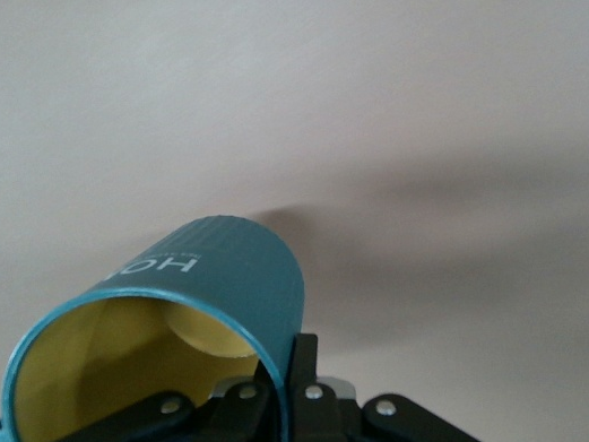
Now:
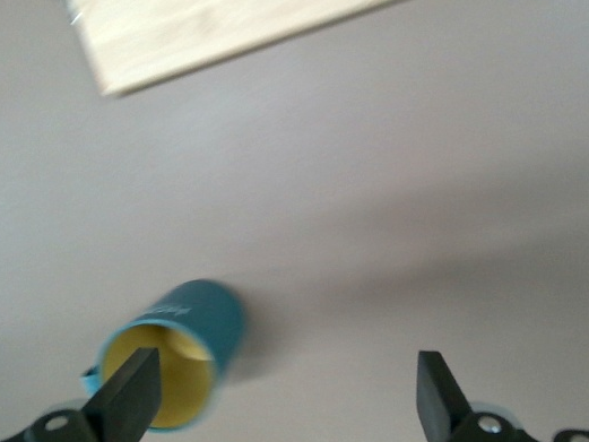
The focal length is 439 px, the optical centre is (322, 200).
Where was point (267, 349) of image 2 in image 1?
hidden
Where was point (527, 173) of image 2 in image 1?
[581, 146]
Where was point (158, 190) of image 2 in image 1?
[74, 115]
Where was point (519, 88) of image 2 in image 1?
out of view
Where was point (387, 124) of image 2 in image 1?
[400, 56]
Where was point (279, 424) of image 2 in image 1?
hidden
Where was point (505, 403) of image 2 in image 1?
[505, 434]
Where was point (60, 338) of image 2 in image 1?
out of view
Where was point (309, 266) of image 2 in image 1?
hidden
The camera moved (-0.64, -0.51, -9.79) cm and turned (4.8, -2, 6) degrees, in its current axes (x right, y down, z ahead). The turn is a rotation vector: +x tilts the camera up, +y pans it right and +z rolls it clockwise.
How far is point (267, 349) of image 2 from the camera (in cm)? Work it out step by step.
In image 1: hidden, so can't triangulate
Depth by eye ≈ 38.4 cm
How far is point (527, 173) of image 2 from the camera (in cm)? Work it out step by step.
In image 1: (581, 146)
Lens distortion: small
With the camera's turn undone = (581, 146) rotated by (-4.8, 2, -6) degrees = (594, 154)
Disparity in x = 594 - 527 = 67 px
Pixels from centre = 594 - 322 = 272 px
Depth = (focal length · move right - pixels from centre · move ahead) / disparity = (439 · (-0.64) - 272 · (-9.79)) / 67 = (-280.96 - (-2662.88)) / 67 = 2381.92 / 67 = 35.6 cm
